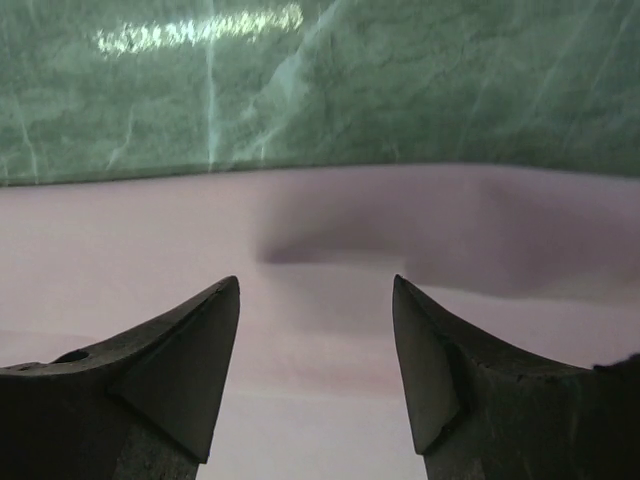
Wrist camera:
(1) For this photo, is the point at (156, 183) or the point at (200, 29) closer to the camera?
Solution: point at (200, 29)
(2) For this photo, is the point at (348, 397) or the point at (347, 178) closer to the camera?
Solution: point at (347, 178)
(3) For this photo, is the point at (241, 237) or the point at (177, 418) closer to the camera?
Solution: point at (177, 418)
